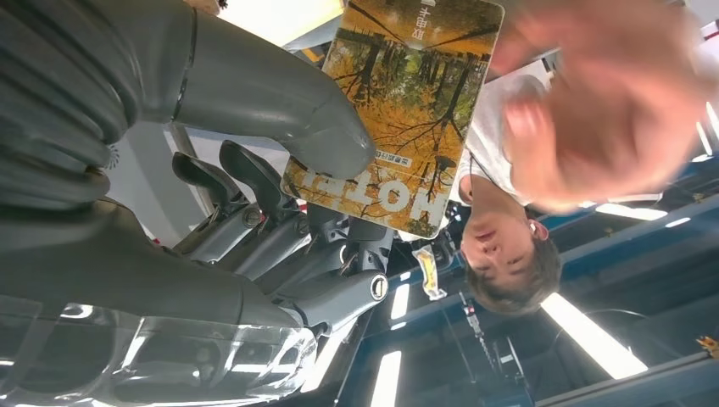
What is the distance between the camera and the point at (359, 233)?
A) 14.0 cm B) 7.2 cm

A)

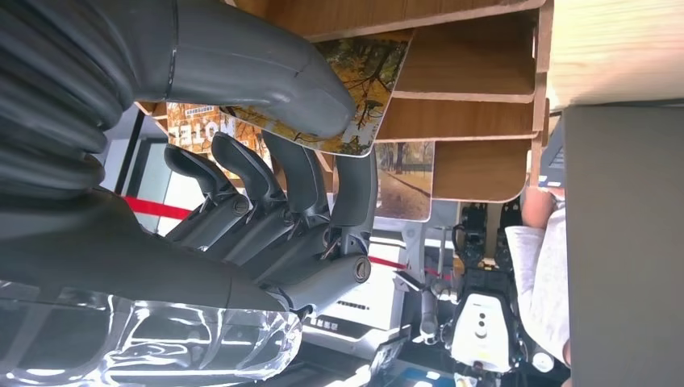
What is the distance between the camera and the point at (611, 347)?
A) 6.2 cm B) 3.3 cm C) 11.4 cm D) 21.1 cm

D)

